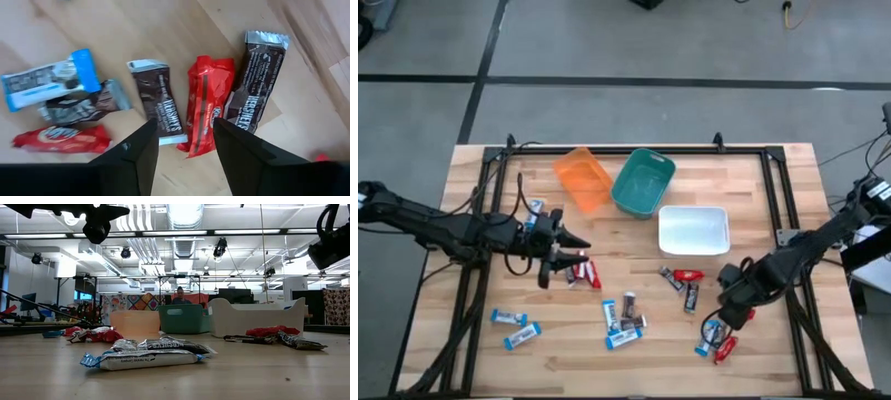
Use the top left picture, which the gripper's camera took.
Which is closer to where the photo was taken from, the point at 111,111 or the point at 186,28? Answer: The point at 186,28 is nearer.
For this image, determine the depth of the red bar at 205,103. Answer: Roughly 5.0 inches.
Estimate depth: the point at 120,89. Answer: That's 5.7 inches.
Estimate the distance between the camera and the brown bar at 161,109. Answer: I'd estimate 5.6 inches.
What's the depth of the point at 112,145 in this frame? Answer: 6.5 inches or so.
